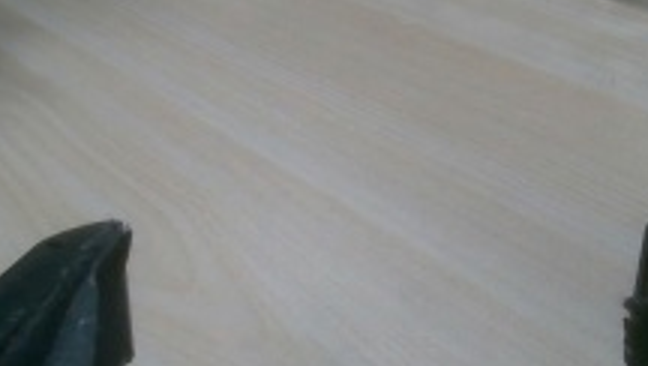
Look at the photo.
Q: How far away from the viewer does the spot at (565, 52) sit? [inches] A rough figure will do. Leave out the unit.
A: 9
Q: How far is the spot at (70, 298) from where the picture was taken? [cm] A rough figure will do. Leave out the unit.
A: 8
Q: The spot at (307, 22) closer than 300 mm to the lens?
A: yes
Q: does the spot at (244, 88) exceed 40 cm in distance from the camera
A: no
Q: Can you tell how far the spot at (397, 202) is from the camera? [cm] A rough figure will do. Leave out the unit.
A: 19
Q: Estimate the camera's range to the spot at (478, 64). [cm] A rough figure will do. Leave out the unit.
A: 22
